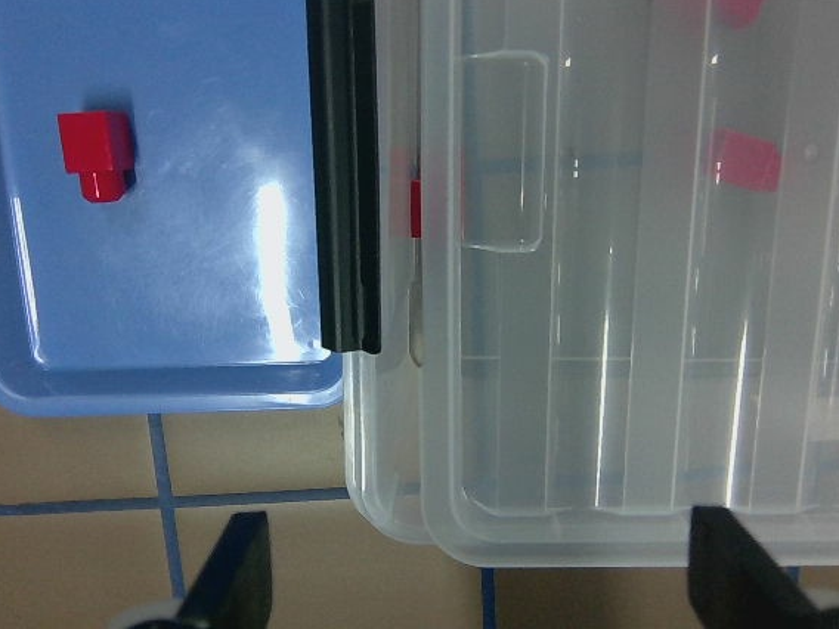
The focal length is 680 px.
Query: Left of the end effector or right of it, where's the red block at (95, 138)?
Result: left
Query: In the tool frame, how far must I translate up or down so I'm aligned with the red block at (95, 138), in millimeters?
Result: up 116
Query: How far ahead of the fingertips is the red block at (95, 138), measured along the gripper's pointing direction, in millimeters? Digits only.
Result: 284
